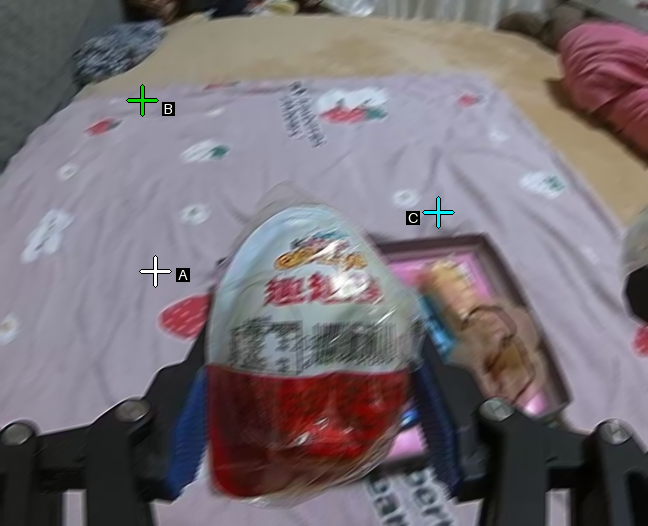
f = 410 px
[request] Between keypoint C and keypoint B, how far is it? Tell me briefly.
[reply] Approximately 63.3 cm.
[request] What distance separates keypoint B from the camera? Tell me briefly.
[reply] About 74.4 cm.
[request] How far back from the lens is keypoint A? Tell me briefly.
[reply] Roughly 43.7 cm from the viewpoint.
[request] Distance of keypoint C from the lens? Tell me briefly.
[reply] Estimated at 51.0 cm.
